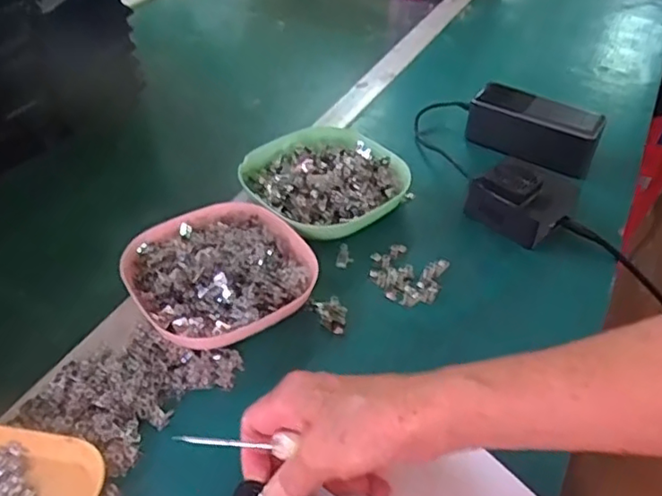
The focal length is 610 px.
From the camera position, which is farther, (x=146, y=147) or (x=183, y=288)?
(x=146, y=147)

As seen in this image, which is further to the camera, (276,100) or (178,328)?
(276,100)

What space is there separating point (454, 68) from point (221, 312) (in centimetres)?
54.1

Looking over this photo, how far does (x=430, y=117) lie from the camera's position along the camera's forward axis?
0.69 meters

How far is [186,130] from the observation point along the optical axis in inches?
28.62

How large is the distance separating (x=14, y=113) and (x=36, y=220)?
112mm

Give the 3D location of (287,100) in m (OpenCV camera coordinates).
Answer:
(-0.053, -0.180, 0.748)

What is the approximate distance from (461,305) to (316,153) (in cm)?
21.2

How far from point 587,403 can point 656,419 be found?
0.03 metres

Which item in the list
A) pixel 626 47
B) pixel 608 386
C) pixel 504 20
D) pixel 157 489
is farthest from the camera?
pixel 504 20

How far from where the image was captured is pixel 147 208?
2.389 ft

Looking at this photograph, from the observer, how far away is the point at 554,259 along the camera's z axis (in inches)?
20.91

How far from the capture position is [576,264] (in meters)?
0.53

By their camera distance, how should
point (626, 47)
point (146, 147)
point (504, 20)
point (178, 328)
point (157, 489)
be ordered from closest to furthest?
point (157, 489) < point (178, 328) < point (146, 147) < point (626, 47) < point (504, 20)

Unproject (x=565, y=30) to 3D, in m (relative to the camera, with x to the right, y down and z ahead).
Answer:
(0.351, -0.325, 0.916)

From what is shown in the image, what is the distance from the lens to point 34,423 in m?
0.39

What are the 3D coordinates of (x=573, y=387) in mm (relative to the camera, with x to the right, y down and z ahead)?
(114, 65, 287)

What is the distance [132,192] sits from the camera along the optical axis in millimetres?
719

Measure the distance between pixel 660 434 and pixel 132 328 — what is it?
1.147 feet

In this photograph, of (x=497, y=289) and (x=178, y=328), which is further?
(x=497, y=289)

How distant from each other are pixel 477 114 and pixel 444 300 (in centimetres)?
23.9

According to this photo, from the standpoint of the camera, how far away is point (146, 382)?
41.6cm

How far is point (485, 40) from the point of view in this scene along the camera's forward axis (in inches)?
35.23
